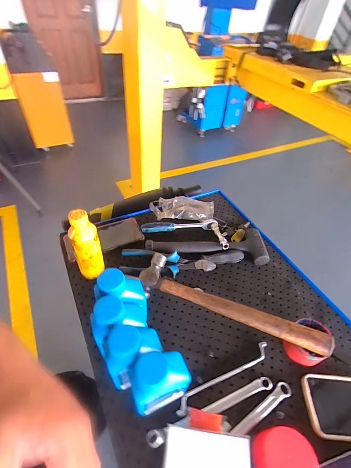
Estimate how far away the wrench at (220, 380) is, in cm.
39.4
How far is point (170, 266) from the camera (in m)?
0.51
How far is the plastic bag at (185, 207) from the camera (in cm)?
64.7
